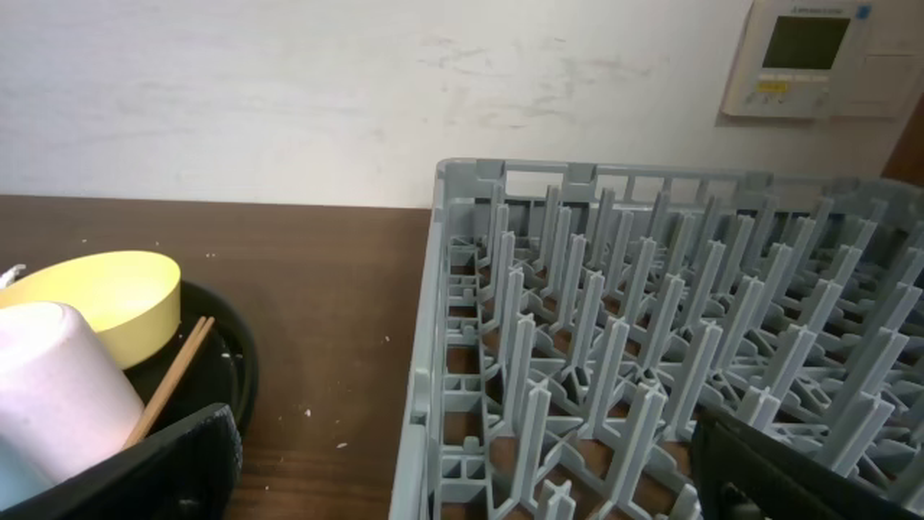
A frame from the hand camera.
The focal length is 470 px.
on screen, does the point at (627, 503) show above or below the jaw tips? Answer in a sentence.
The point at (627, 503) appears below the jaw tips in the camera image.
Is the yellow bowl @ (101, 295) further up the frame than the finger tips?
Yes.
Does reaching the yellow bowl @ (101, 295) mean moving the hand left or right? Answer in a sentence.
Measured against the claw, the yellow bowl @ (101, 295) lies left.
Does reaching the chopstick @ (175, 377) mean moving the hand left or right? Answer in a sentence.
Measured against the claw, the chopstick @ (175, 377) lies left.
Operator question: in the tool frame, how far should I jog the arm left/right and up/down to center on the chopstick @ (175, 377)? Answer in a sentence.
Aligning the claw with the chopstick @ (175, 377) in the gripper's own frame takes 19.6 cm left and 13.7 cm down.
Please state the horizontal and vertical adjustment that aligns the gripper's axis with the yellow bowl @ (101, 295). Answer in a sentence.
The in-plane displacement from the gripper axis to the yellow bowl @ (101, 295) amounts to 29.6 cm left and 11.6 cm down.
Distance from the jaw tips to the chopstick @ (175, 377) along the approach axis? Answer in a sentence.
Along where the gripper points, the separation between its tips and the chopstick @ (175, 377) is 18.4 cm.
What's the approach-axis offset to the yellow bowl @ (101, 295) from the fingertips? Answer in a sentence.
The along-axis distance from the fingertips to the yellow bowl @ (101, 295) works out to 26.2 cm.
